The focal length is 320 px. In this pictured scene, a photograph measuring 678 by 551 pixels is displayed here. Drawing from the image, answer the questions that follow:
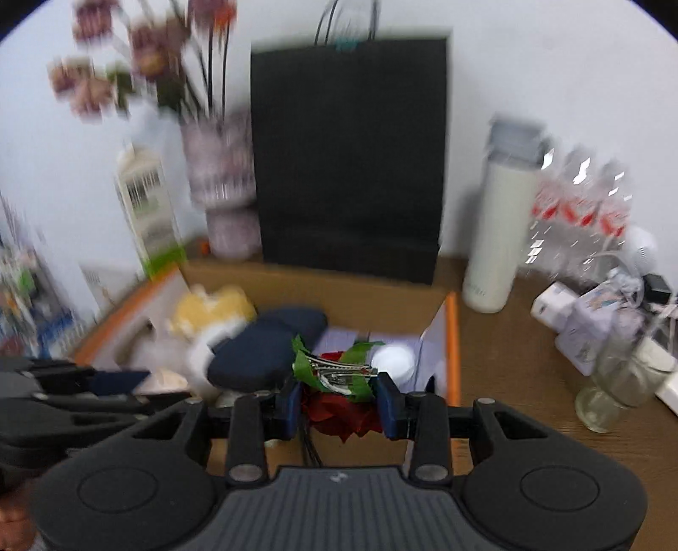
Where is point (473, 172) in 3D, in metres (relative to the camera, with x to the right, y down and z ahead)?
(0.197, -0.197, 0.408)

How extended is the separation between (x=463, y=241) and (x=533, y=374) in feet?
0.852

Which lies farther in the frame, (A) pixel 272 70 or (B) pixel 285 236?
(B) pixel 285 236

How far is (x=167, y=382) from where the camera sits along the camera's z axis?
194mm

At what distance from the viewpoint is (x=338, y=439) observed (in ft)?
0.821

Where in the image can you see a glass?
[615,382]

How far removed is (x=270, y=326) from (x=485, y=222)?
253 millimetres

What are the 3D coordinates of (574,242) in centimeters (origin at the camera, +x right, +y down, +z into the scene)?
(34.8, -9.3, 36.8)

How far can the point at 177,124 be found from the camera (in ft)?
1.598

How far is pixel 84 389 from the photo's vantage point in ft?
0.518

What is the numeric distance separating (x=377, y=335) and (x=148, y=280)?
1.292 feet

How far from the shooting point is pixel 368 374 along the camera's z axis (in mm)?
138

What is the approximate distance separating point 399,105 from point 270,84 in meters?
0.164

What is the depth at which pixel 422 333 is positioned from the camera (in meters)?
0.321

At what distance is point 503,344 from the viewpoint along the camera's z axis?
0.328m

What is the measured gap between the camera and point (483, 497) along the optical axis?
0.150ft

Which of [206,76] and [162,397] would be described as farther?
[206,76]

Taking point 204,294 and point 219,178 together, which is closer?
point 204,294
